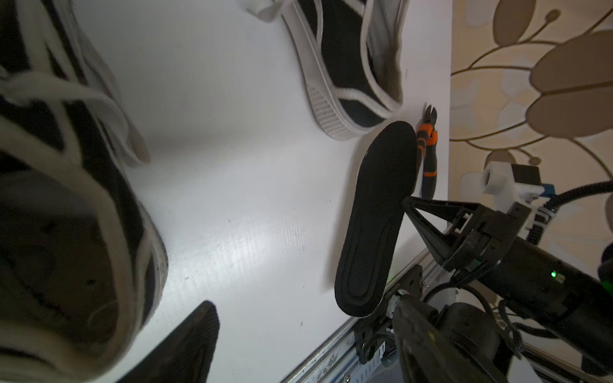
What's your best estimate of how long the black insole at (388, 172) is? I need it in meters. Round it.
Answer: about 0.25 m
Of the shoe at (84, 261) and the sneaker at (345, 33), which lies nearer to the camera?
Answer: the shoe
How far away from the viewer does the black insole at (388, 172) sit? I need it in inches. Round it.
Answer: about 11 in
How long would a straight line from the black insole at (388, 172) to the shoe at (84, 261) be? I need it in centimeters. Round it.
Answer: about 29 cm
